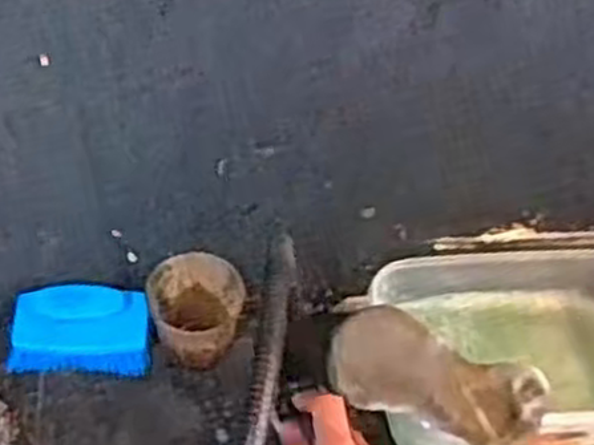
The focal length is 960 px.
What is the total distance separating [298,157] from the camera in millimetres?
676

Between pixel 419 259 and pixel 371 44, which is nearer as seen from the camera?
pixel 371 44

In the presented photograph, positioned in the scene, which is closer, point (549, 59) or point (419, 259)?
point (549, 59)

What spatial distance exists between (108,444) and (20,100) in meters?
0.277

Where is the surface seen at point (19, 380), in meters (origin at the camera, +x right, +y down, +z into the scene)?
(-0.223, 0.127, 0.755)

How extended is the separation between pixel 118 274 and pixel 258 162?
0.512ft

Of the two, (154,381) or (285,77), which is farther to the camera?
(154,381)

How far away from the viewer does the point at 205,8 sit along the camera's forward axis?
562 millimetres

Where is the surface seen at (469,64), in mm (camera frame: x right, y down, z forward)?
(110, -103, 635)

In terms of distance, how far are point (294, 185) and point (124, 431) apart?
22.9 cm

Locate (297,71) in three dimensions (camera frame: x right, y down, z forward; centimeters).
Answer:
(-0.1, -9.7, 61.0)

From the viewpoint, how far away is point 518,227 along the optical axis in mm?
762

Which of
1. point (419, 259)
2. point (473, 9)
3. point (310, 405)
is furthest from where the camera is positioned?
point (419, 259)

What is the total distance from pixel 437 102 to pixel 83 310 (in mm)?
313

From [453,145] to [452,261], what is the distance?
0.374 feet

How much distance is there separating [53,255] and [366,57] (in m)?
0.297

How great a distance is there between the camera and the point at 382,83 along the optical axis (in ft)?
2.068

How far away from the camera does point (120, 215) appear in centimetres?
70.7

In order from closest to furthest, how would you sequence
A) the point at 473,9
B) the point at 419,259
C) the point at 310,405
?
the point at 473,9 → the point at 310,405 → the point at 419,259

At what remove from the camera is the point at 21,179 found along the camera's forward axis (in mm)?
668

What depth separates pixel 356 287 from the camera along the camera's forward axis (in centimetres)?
77.3

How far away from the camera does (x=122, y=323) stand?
2.448ft

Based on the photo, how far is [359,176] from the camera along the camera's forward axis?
0.701 metres
